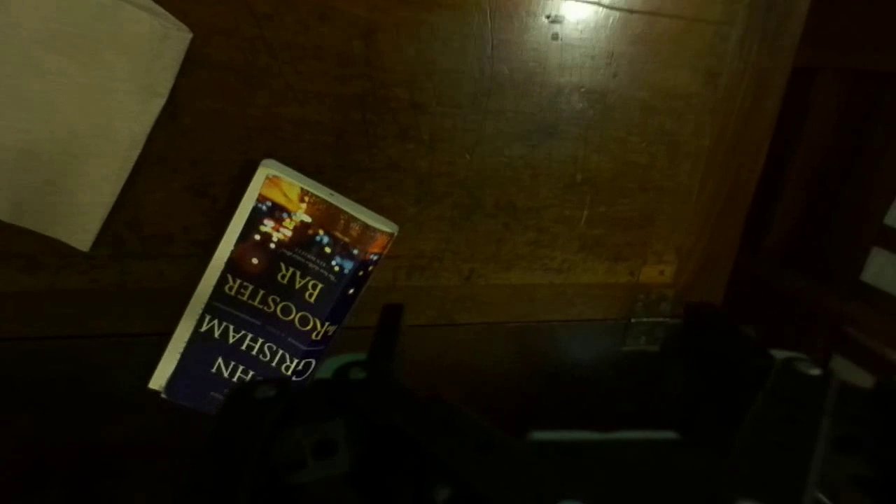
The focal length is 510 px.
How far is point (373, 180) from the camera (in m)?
0.39
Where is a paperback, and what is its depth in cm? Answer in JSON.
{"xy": [273, 287], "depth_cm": 37.0}
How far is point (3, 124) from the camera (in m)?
0.32
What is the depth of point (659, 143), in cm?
42.3
